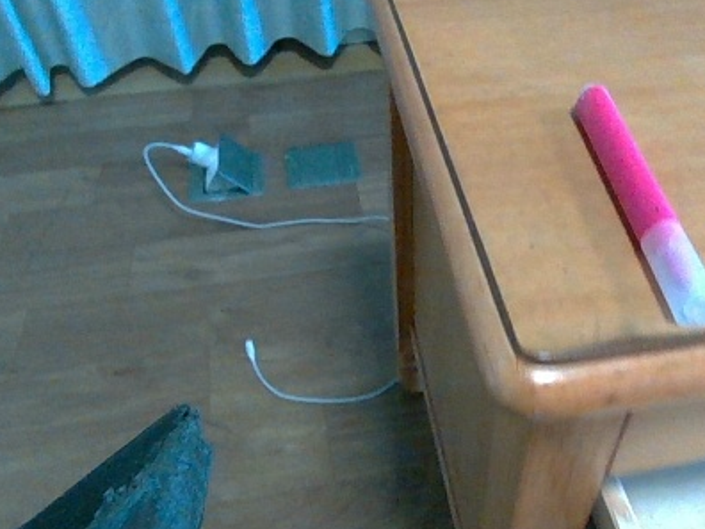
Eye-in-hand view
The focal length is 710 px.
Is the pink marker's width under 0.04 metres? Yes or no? yes
